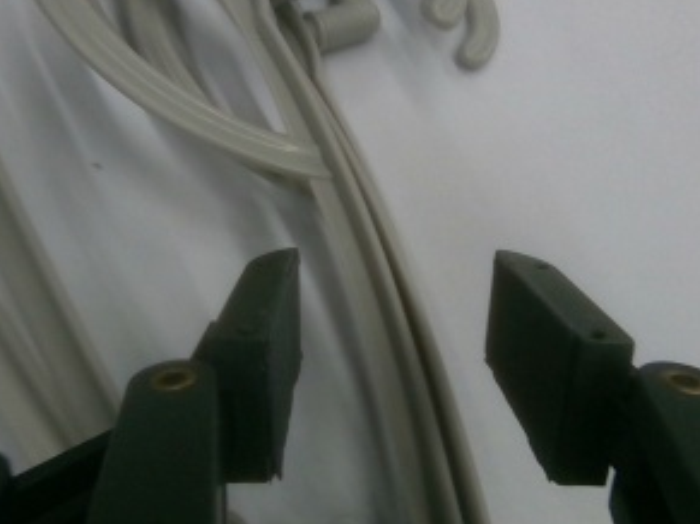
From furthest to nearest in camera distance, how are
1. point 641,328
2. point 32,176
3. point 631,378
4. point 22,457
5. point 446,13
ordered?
point 446,13, point 641,328, point 32,176, point 22,457, point 631,378

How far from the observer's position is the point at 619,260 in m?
0.181

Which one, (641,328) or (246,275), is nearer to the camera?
(246,275)

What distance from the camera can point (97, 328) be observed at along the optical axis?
13.3 centimetres

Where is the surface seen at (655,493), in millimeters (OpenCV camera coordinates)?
(37, 28, 63)

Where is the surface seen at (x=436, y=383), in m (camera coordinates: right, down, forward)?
(0.024, 0.034, 0.146)

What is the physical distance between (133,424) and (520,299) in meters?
0.062

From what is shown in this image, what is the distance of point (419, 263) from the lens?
6.34 inches

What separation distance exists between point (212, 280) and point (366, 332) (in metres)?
0.045

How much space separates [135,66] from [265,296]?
0.073 m

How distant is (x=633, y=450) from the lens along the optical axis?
6.8 centimetres

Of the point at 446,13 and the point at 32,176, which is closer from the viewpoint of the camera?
the point at 32,176

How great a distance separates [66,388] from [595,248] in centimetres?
16.6

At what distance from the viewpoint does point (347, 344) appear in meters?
0.148

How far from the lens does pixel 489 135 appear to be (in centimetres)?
18.5

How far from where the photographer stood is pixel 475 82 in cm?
19.1

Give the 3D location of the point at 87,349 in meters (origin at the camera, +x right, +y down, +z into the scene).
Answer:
(-0.065, 0.022, 0.129)

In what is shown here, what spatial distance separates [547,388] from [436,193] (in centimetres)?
10.1

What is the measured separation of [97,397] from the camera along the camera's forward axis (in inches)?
5.00

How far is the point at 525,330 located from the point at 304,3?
0.146 metres

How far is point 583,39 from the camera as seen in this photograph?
215 millimetres

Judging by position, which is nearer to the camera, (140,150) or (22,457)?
(22,457)

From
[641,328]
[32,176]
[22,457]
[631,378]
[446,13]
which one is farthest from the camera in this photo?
[446,13]
